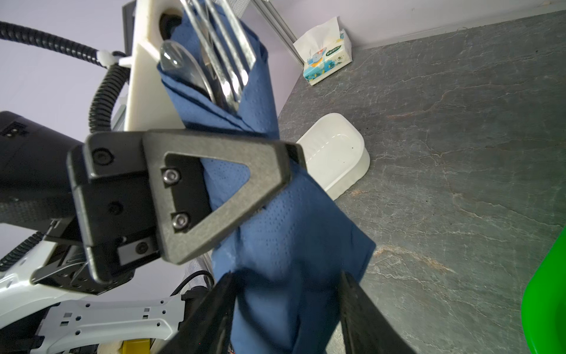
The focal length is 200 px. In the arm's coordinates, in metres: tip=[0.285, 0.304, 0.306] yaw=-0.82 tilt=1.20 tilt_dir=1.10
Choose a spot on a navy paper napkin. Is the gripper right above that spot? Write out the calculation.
Navy paper napkin: pixel (294, 233)
Spot straight below the gripper: (283, 283)
Offset right in the picture ≈ 0.021 m
Offset up in the picture ≈ 0.013 m
Picture right, in the arm's axes = (cos(yaw), sin(yaw)) = (cos(-0.82), sin(-0.82)) = (0.682, -0.731)
Picture up, in the arm's axes = (-sin(yaw), cos(yaw)) = (0.731, 0.682)
Move = offset right · picture right + offset up · picture up = 0.021 · (0.682, -0.731) + 0.013 · (0.731, 0.682) = (0.024, -0.006) m
Goal = tip + move = (0.285, 0.304) + (0.024, -0.006) = (0.309, 0.298) m
Length of the move = √(0.024² + (-0.006)²) = 0.025 m
Lined up (within 0.02 m)? 0.025 ≥ 0.02, so no
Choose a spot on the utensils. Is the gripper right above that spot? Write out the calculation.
Utensils: pixel (220, 61)
Spot straight below the gripper: (283, 283)
Offset right in the picture ≈ 0.018 m (as if seen from straight overhead; perspective puts the point's pixel left of the landing spot)
Offset up in the picture ≈ 0.075 m
Picture right, in the arm's axes = (cos(yaw), sin(yaw)) = (cos(-0.82), sin(-0.82)) = (0.682, -0.731)
Picture up, in the arm's axes = (-sin(yaw), cos(yaw)) = (0.731, 0.682)
Move = offset right · picture right + offset up · picture up = 0.018 · (0.682, -0.731) + 0.075 · (0.731, 0.682) = (0.067, 0.038) m
Goal = tip + move = (0.285, 0.304) + (0.067, 0.038) = (0.352, 0.342) m
Length of the move = √(0.067² + 0.038²) = 0.077 m
Lined up (within 0.02 m)? 0.077 ≥ 0.02, so no
